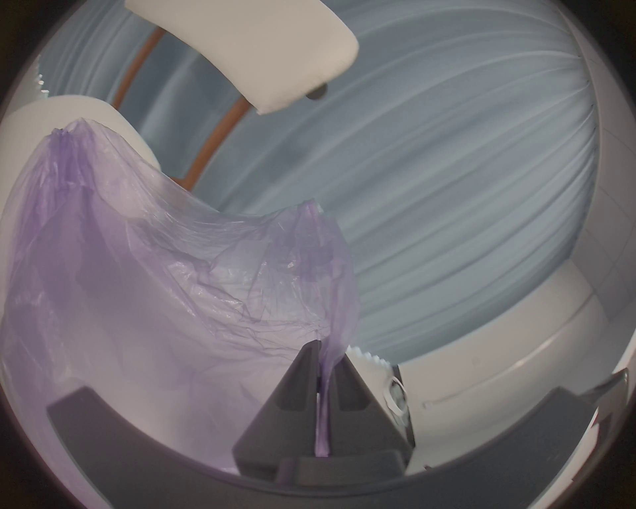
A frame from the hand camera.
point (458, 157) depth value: 425 mm
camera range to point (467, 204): 478 mm
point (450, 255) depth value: 641 mm
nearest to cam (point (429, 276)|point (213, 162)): Point (213, 162)
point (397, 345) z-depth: 1219 mm
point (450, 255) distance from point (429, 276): 140 mm
